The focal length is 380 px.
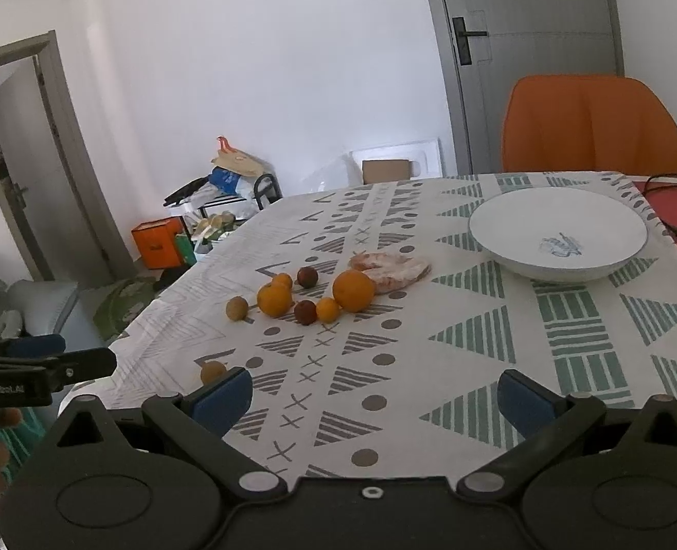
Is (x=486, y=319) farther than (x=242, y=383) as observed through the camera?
Yes

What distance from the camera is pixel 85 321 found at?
4.930 ft

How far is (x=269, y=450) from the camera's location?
0.27m

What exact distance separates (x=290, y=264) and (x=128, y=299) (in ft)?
7.89

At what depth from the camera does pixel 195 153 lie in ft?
7.43

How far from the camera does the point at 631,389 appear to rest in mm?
214

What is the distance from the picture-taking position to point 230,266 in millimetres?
567

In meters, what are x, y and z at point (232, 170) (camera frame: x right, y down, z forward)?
(-0.600, -0.580, 2.045)

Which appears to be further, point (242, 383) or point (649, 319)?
point (649, 319)

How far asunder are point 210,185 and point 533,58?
1.86m

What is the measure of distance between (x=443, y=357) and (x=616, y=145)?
0.80 metres

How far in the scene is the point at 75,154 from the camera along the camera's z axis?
228.4 cm

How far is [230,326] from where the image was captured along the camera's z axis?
0.43 m

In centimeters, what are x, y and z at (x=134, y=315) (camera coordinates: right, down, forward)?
(-132.9, 25.2, 223.3)

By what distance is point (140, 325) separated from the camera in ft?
1.60

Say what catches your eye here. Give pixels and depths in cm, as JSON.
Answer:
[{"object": "bowl", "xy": [557, 235], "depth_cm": 40.9}, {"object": "clustered fruit", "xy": [305, 313], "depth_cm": 39.5}]

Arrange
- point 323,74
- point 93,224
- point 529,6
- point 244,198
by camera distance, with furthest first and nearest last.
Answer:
point 93,224 → point 244,198 → point 323,74 → point 529,6

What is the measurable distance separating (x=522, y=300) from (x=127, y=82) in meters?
2.76
